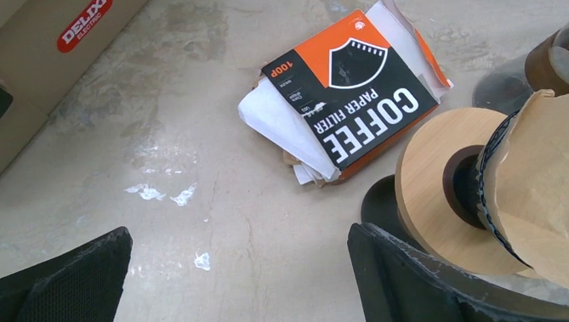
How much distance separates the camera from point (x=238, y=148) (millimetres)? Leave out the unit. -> 397
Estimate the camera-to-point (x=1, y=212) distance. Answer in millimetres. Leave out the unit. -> 353
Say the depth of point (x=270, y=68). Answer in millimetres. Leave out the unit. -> 368
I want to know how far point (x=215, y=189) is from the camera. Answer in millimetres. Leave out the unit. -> 382
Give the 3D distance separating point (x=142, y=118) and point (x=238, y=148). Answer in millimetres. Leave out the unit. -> 111
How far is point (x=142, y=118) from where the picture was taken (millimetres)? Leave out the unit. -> 395
